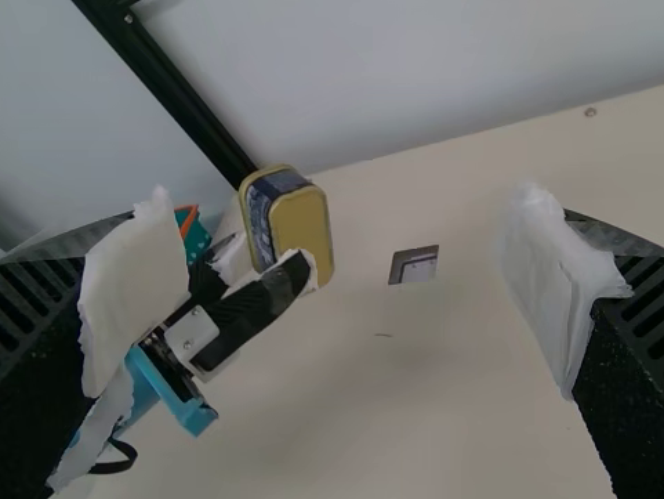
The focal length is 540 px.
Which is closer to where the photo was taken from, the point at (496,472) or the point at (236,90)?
point at (496,472)

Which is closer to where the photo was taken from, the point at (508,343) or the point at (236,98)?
point at (508,343)

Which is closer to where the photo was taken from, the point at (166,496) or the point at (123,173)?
point at (166,496)

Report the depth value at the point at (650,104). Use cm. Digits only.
61

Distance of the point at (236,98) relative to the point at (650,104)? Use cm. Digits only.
61

